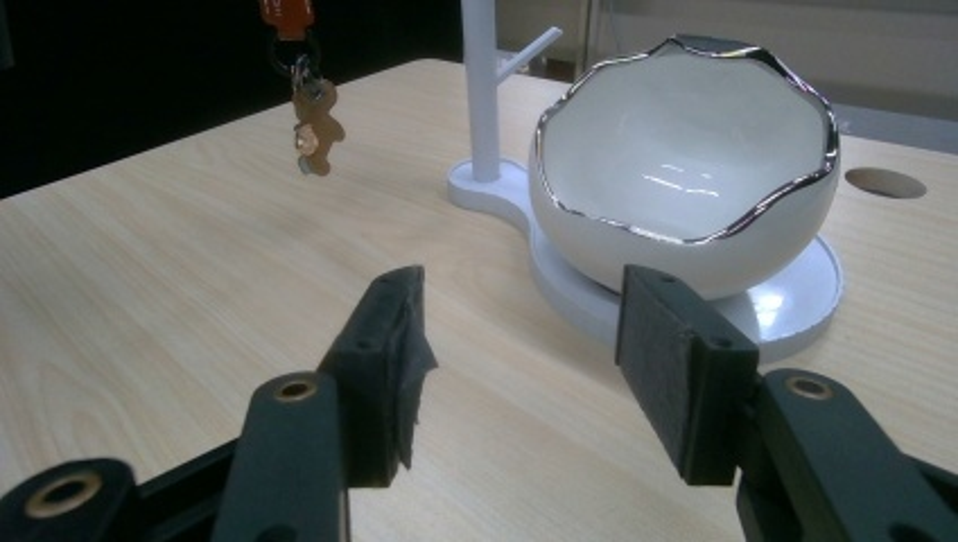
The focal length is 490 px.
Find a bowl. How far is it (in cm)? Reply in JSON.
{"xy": [683, 156], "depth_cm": 27.4}
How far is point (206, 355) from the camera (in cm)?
25.0
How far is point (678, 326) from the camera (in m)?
0.077
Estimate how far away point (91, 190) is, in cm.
39.9
